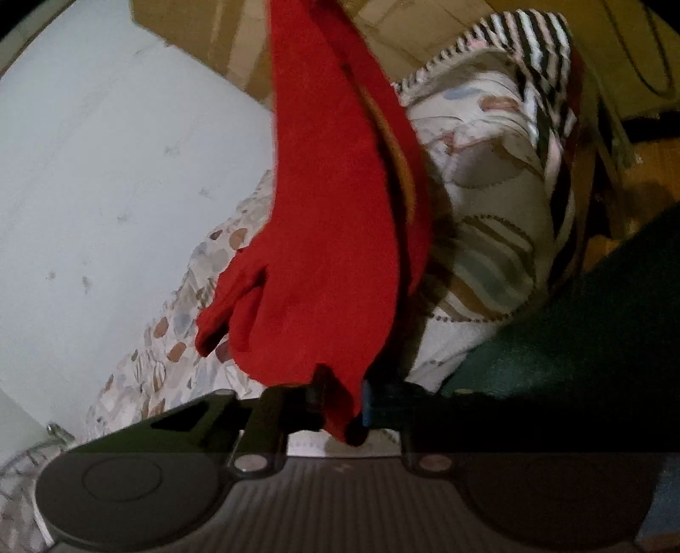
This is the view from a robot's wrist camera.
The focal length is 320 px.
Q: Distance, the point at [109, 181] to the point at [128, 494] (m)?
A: 1.827
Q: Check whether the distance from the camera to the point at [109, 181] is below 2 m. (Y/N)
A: Y
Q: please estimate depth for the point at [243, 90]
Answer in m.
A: 1.477
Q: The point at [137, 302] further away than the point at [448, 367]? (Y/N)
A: Y
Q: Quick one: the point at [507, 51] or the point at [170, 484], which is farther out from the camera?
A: point at [507, 51]
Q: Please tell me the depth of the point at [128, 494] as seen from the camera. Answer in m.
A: 0.040
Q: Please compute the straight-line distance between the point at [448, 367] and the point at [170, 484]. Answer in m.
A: 0.132
